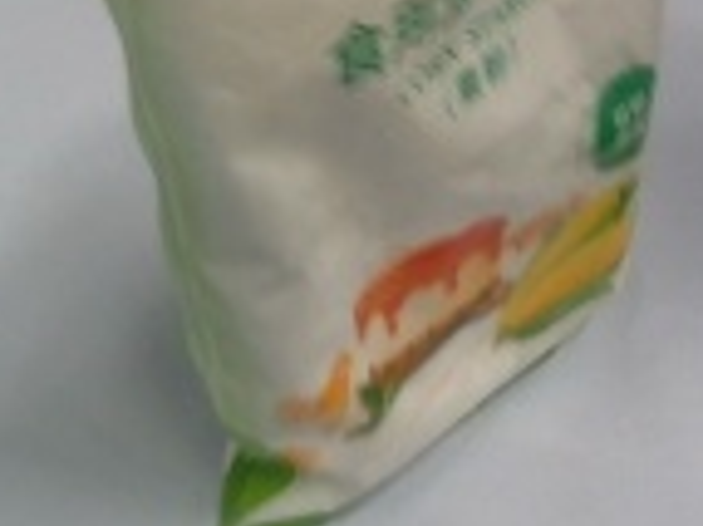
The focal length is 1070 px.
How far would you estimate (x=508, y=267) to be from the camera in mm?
239

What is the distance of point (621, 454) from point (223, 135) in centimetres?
15.1

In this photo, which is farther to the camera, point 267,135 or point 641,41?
point 641,41

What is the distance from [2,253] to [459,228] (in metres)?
0.142

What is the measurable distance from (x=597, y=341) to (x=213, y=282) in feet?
0.461

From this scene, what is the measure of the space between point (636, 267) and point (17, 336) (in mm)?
175

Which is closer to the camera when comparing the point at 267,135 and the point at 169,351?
the point at 267,135

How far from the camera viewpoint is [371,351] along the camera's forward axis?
0.218 meters

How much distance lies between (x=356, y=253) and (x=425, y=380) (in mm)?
51

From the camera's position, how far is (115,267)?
11.66 inches

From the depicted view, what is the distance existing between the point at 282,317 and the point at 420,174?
37mm

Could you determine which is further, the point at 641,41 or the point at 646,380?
the point at 646,380

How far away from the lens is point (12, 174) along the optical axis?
317mm

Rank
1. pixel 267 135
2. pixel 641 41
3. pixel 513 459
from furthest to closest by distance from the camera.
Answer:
1. pixel 513 459
2. pixel 641 41
3. pixel 267 135

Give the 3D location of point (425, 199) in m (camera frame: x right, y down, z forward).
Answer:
(0.014, -0.013, 0.207)

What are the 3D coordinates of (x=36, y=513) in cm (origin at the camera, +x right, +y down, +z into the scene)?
(-7.2, 5.6, 24.3)

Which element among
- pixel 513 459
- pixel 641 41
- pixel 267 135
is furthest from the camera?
pixel 513 459

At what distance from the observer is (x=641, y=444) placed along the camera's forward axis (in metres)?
0.277

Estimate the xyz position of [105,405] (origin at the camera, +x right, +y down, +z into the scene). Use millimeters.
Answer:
(-61, 35, 266)

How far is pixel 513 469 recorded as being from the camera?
0.267 m

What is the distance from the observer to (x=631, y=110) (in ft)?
0.781

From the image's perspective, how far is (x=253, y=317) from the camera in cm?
19.5

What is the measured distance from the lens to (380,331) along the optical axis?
21.8 centimetres
